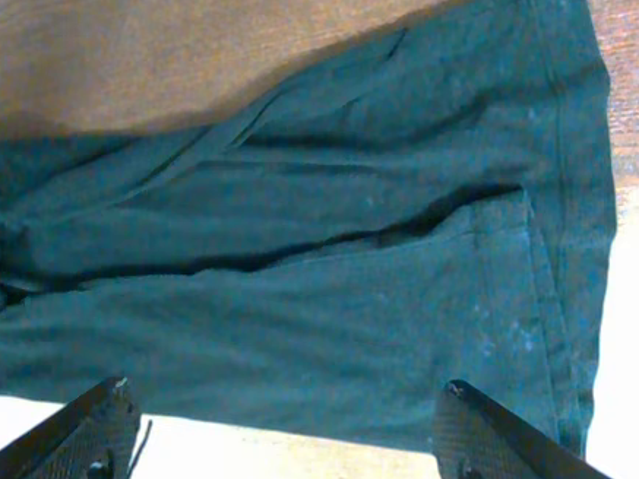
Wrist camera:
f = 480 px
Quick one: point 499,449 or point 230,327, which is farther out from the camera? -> point 230,327
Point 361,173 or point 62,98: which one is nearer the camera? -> point 361,173
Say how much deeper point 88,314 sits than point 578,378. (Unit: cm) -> 6.3 centimeters
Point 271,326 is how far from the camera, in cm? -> 29.6 centimeters
